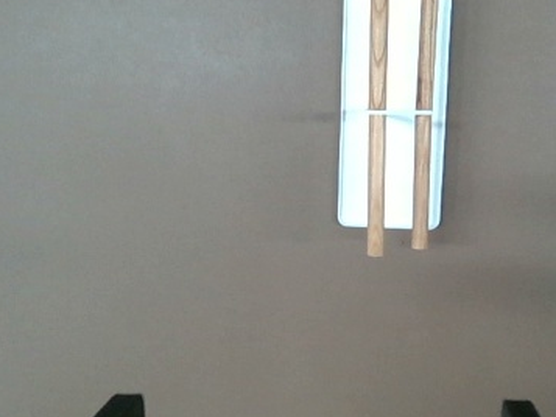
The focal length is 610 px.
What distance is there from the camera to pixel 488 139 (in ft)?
1.952

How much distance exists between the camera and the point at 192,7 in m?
0.626

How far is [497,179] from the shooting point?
59.9 centimetres

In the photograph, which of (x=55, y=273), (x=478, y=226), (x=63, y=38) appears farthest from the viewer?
(x=55, y=273)

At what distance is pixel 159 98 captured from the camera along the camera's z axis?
0.647m

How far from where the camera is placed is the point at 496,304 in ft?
2.031

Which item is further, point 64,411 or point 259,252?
point 64,411

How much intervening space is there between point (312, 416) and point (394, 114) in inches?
13.81

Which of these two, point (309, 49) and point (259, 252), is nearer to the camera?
point (309, 49)

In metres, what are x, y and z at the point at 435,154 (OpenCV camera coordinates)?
(0.161, -0.055, 0.602)

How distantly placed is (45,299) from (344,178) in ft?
1.177

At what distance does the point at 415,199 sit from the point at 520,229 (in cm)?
15.9

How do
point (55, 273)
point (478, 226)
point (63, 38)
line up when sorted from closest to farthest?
point (478, 226) < point (63, 38) < point (55, 273)

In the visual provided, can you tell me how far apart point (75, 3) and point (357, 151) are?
0.325 meters

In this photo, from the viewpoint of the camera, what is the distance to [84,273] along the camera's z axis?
693 millimetres

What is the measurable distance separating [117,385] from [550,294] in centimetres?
48.8

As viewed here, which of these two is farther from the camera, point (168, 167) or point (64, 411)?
point (64, 411)

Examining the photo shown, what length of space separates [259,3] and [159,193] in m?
0.223

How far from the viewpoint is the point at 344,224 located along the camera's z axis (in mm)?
629

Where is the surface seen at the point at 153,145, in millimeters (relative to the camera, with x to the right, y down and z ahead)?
(-128, -66, 656)

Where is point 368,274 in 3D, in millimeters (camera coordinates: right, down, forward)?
(97, 71, 639)

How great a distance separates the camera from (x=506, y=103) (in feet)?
1.922

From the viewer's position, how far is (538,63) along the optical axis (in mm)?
574
